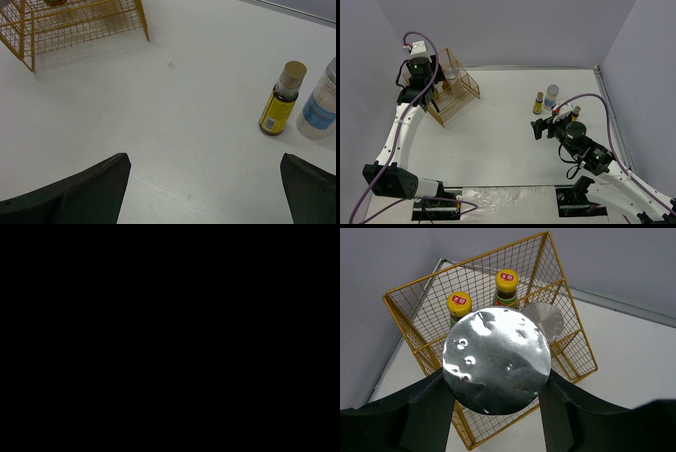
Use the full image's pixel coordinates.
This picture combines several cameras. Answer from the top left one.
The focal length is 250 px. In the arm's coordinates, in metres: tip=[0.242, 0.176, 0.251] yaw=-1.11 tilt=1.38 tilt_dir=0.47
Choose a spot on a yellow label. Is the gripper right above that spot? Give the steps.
Yellow label: pixel (279, 113)
Spot straight below the gripper: (208, 223)
Offset right in the picture: about 0.106 m
Offset up in the picture: about 0.145 m
Picture right, in the arm's axes = (cos(yaw), sin(yaw)) = (cos(-1.11), sin(-1.11)) = (0.445, -0.896)
Picture up, in the arm's axes = (-sin(yaw), cos(yaw)) = (0.896, 0.445)
Move = offset right * picture right + offset up * picture up = 0.106 * (0.445, -0.896) + 0.145 * (0.896, 0.445) = (0.177, -0.030) m
New position = tip + move = (0.242, 0.176) + (0.177, -0.030) = (0.419, 0.146) m
Distance to move = sqrt(0.177^2 + (-0.030)^2) = 0.180 m
Lined up (within 0.02 m)? 0.180 >= 0.02, so no
